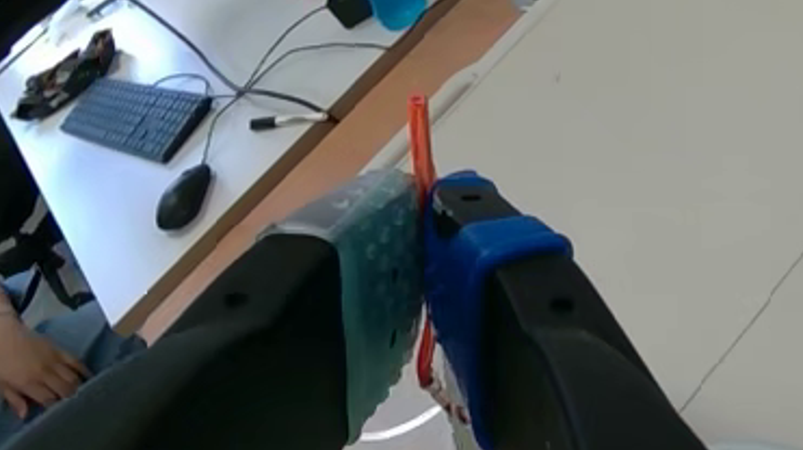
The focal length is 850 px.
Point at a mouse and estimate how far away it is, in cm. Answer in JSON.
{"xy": [182, 200], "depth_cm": 105.4}
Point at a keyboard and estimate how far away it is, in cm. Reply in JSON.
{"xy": [120, 115], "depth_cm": 134.2}
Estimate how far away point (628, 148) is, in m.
0.442
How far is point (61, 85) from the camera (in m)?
1.523
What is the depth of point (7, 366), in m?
1.193
